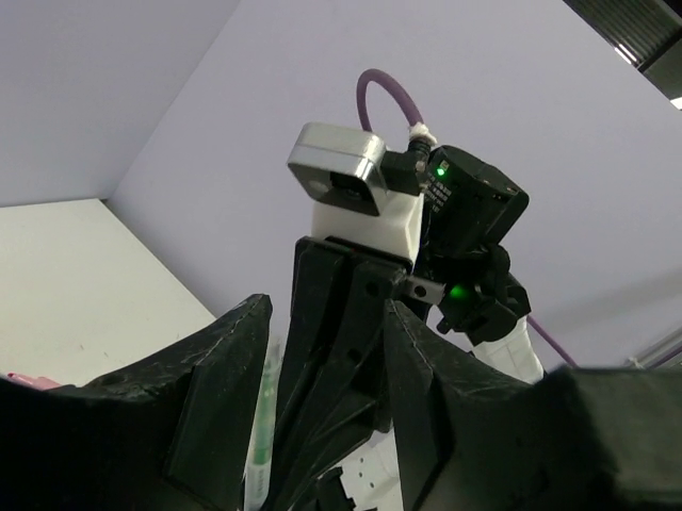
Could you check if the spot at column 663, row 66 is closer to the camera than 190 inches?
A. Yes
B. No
A
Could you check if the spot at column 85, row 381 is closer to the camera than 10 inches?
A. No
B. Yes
A
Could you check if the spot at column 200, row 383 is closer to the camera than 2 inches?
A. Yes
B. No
B
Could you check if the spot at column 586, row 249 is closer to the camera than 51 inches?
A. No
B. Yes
B
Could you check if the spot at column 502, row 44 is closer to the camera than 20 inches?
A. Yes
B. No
B
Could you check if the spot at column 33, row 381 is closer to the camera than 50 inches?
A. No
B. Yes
B
